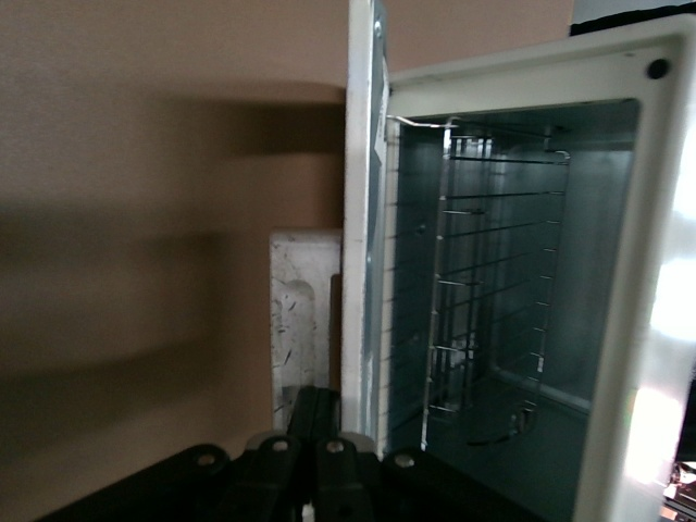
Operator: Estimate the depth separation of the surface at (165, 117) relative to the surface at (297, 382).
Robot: About 6.0cm.
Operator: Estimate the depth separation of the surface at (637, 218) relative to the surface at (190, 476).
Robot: About 8.2cm.
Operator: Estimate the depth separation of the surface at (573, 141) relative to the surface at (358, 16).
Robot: About 26.7cm.
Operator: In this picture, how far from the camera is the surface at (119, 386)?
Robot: 22.8cm.
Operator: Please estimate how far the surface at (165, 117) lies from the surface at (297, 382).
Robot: Close to 15.8cm.
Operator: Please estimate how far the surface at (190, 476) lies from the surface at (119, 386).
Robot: Best guess: 16.3cm.
